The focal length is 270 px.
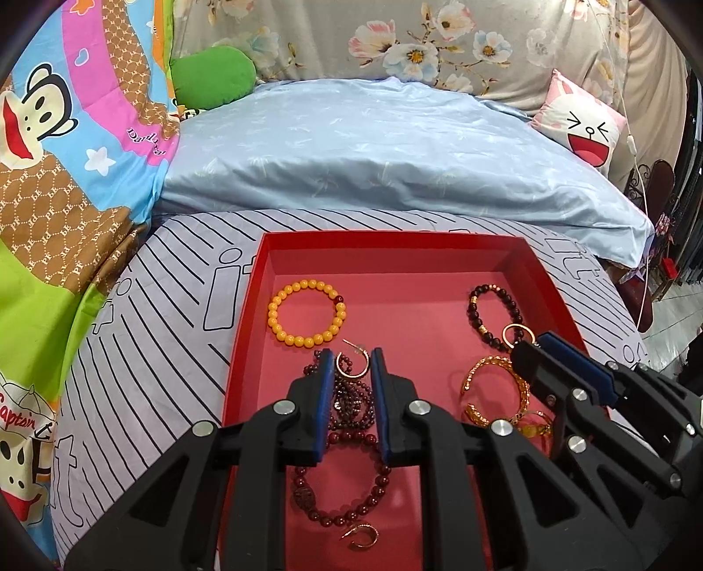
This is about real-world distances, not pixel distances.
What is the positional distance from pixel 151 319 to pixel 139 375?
59 millimetres

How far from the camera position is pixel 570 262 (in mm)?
275

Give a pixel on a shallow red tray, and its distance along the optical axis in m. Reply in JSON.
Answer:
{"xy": [246, 352], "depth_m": 0.158}

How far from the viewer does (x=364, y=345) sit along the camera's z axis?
19.8 centimetres

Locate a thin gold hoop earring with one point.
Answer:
(352, 363)

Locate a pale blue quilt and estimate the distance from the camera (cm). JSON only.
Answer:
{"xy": [396, 154], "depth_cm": 36.5}

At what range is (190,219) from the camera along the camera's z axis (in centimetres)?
30.9

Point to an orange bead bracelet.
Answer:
(306, 313)

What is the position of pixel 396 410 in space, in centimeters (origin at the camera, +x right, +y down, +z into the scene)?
(1.4, 3.9, 7.8)

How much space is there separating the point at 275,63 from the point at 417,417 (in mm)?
1178

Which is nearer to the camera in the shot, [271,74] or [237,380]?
[237,380]

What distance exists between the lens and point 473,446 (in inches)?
2.49

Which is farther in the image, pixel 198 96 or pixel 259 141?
pixel 198 96

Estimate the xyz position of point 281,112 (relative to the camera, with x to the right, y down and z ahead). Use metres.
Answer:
(-0.168, -0.418, 0.539)

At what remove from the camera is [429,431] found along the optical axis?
0.217ft

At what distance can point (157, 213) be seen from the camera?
0.35 m

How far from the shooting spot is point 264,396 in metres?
0.17

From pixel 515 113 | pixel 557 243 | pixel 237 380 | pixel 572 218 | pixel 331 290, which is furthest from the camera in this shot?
pixel 515 113

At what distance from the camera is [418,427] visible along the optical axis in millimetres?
71

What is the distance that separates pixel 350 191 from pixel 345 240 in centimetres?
18.2

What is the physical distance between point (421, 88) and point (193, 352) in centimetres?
108.3

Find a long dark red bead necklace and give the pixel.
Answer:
[347, 457]

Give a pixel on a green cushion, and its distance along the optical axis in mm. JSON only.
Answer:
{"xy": [213, 77], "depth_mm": 622}
